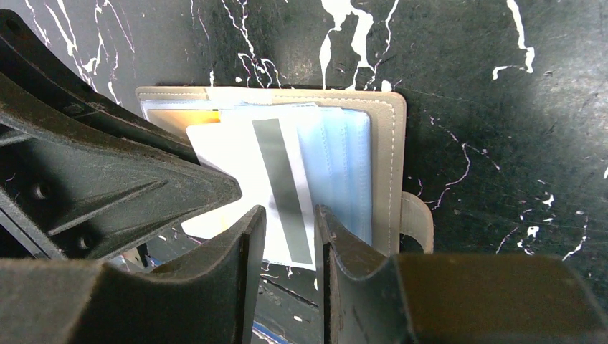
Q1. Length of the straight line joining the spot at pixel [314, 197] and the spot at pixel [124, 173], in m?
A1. 0.085

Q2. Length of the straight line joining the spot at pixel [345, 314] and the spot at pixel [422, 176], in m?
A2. 0.076

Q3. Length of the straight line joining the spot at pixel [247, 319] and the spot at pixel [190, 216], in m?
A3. 0.066

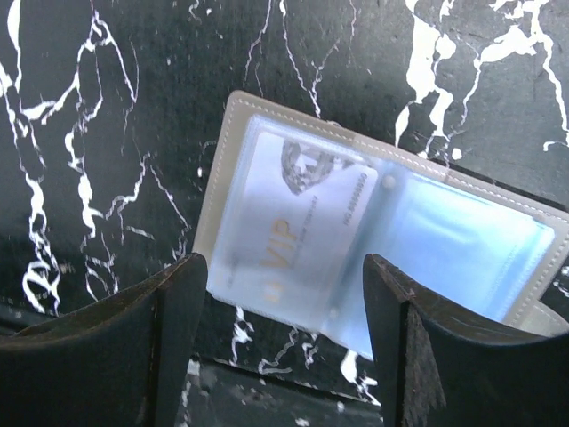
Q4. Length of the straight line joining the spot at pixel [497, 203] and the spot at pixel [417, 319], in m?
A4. 0.101

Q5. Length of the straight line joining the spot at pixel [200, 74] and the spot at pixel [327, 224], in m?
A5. 0.090

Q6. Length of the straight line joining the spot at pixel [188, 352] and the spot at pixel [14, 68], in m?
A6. 0.176

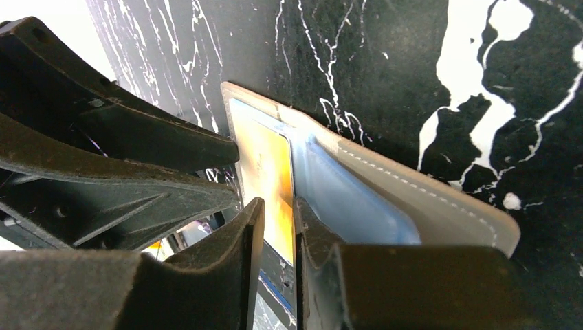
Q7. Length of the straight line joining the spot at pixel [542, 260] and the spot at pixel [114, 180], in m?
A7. 0.151

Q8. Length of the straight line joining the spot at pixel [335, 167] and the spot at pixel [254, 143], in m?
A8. 0.068

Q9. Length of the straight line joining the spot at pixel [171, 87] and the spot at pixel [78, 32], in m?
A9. 0.359

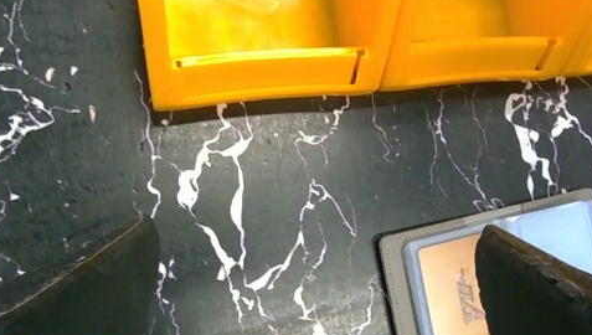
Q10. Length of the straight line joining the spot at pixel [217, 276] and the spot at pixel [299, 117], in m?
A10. 0.100

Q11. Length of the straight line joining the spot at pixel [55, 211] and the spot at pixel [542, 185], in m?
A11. 0.295

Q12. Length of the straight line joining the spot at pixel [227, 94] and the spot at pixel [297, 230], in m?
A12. 0.087

